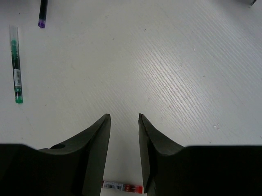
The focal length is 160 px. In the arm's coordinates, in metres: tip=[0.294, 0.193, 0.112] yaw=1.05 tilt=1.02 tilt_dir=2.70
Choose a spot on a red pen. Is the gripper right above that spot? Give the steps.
Red pen: pixel (122, 187)
Where the gripper would land: (134, 119)
Error right in the picture ≈ -0.017 m
Error up in the picture ≈ -0.100 m
Picture right, in the arm's axes = (cos(yaw), sin(yaw)) = (cos(1.05), sin(1.05)) = (0.498, 0.867)
Picture up, in the arm's axes = (-sin(yaw), cos(yaw)) = (-0.867, 0.498)
Move = error right × picture right + error up × picture up = -0.017 × (0.498, 0.867) + (-0.100) × (-0.867, 0.498) = (0.078, -0.065) m
New position = tip + move = (0.294, 0.193) + (0.078, -0.065) = (0.372, 0.128) m
Distance to move = √(0.078² + (-0.065)²) = 0.102 m
Lined up (within 0.02 m)? 0.102 ≥ 0.02, so no
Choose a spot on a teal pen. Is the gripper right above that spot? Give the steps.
Teal pen: pixel (16, 70)
Where the gripper would land: (134, 119)
Error right in the picture ≈ -0.205 m
Error up in the picture ≈ 0.083 m
Picture right, in the arm's axes = (cos(yaw), sin(yaw)) = (cos(1.05), sin(1.05)) = (0.498, 0.867)
Picture up, in the arm's axes = (-sin(yaw), cos(yaw)) = (-0.867, 0.498)
Move = error right × picture right + error up × picture up = -0.205 × (0.498, 0.867) + 0.083 × (-0.867, 0.498) = (-0.174, -0.136) m
New position = tip + move = (0.294, 0.193) + (-0.174, -0.136) = (0.120, 0.057) m
Distance to move = √((-0.174)² + (-0.136)²) = 0.221 m
Lined up (within 0.02 m)? 0.221 ≥ 0.02, so no
